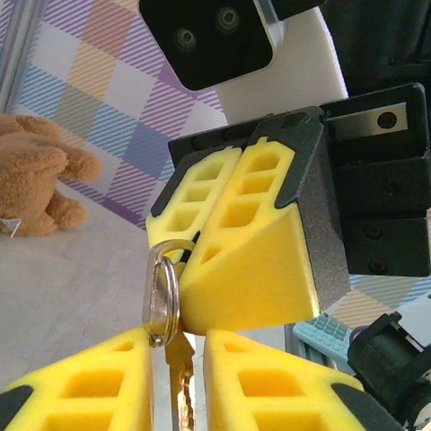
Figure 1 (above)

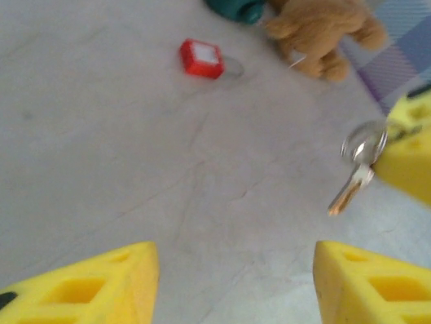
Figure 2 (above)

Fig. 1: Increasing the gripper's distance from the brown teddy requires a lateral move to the right.
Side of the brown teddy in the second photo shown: right.
